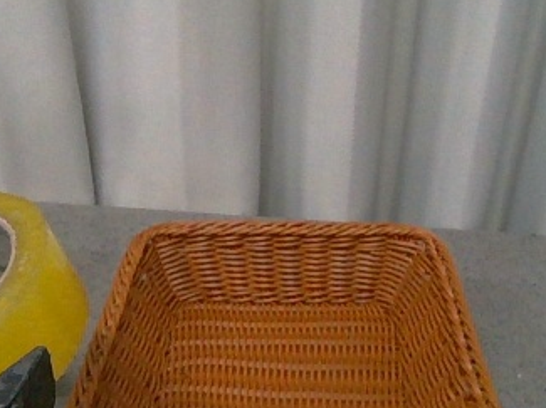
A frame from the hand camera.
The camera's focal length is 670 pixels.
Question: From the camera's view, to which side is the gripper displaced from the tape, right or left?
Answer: Right.

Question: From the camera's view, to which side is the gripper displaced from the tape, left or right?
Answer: Right.

